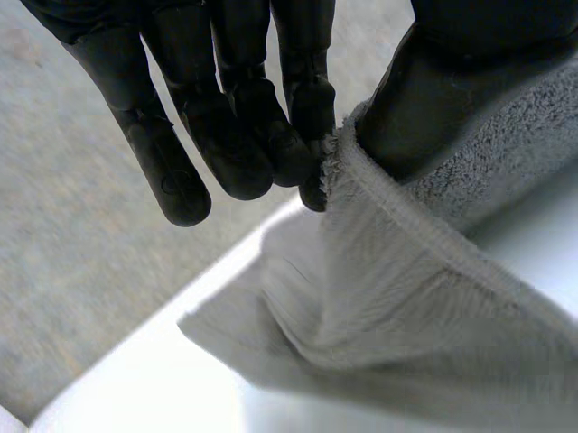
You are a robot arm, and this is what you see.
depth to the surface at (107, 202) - 20.3 inches
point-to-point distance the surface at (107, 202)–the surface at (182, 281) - 6.5 inches
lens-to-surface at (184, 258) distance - 22.1 inches
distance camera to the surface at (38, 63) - 18.8 inches
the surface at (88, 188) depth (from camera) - 19.9 inches
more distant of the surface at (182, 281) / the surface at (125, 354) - The surface at (182, 281)
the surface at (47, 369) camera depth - 19.4 inches
